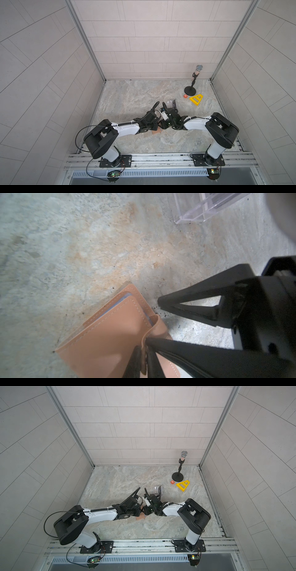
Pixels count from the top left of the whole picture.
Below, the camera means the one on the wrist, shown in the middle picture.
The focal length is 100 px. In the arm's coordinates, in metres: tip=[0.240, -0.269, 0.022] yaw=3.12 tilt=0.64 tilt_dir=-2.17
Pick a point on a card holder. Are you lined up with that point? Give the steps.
Card holder: at (112, 333)
Spot straight below the gripper: (137, 344)
Error right in the picture ≈ -0.025 m
Error up in the picture ≈ 0.012 m
Picture right, in the arm's axes = (cos(yaw), sin(yaw)) = (cos(3.12), sin(3.12)) = (-1.000, 0.022)
Picture up, in the arm's axes = (-sin(yaw), cos(yaw)) = (-0.022, -1.000)
Move = error right · picture right + error up · picture up = -0.025 · (-1.000, 0.022) + 0.012 · (-0.022, -1.000) = (0.025, -0.013) m
Target = tip + move = (0.240, -0.269) + (0.025, -0.013) = (0.265, -0.282) m
Length of the move = √(0.025² + (-0.013)²) = 0.028 m
Lined up (within 0.02 m)? 0.028 ≥ 0.02, so no
